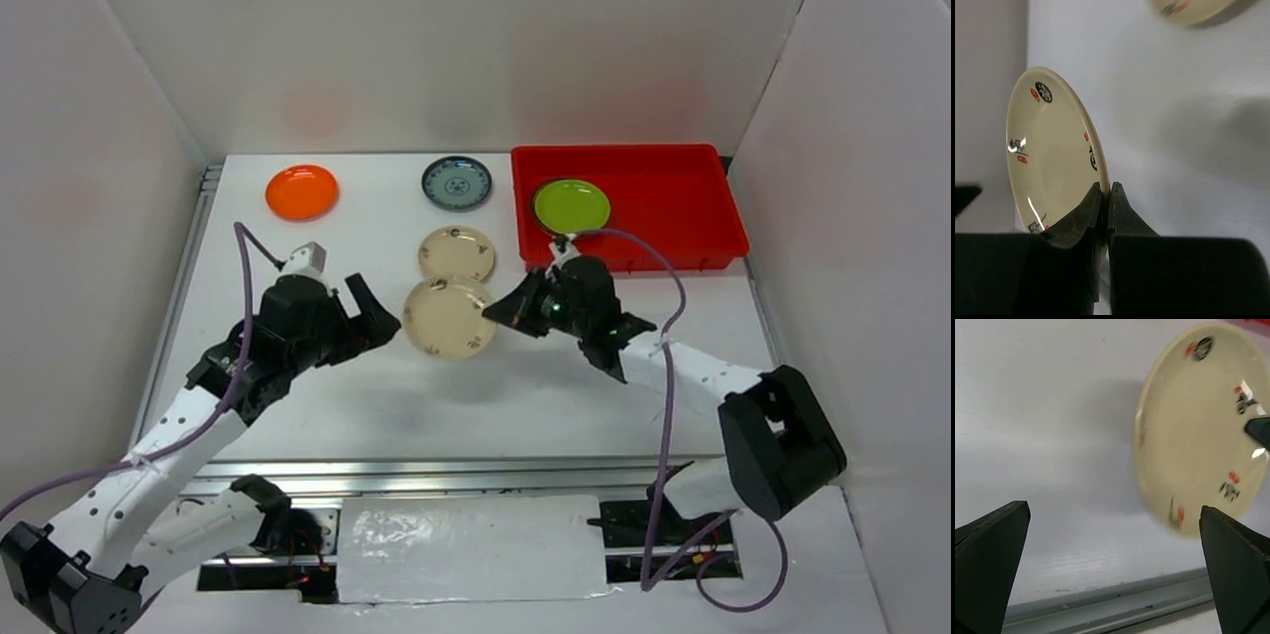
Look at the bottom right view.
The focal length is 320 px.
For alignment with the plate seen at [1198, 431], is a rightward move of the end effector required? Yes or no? Yes
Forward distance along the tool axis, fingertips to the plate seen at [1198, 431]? Approx. 10.3 cm.
